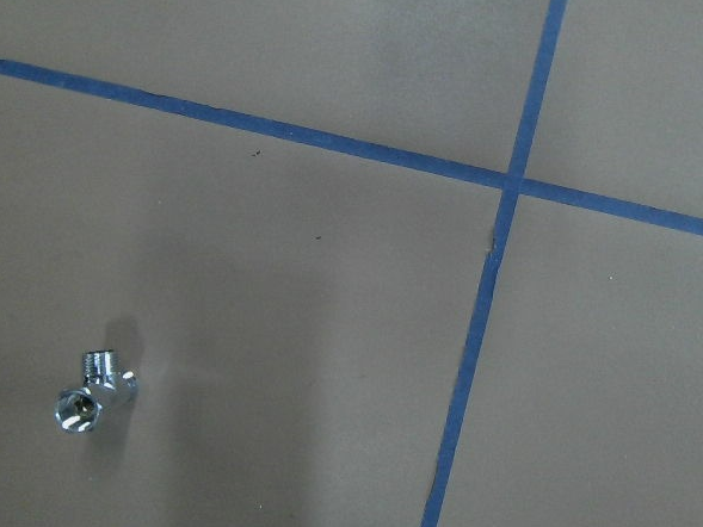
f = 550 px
Q1. What distance is the spot at pixel [41, 402] from the camera at?
A1. Approximately 13.9 inches

Q2. So how far is the spot at pixel [589, 292] from the spot at pixel [623, 39]?
A2. Approximately 6.2 inches

Q3. Tell me the distance between the camera and the spot at pixel [623, 39].
A3. Approximately 13.3 inches

Q4. is the spot at pixel [233, 371] further away than 6.6 inches from cam
Return a boolean.
A4. True

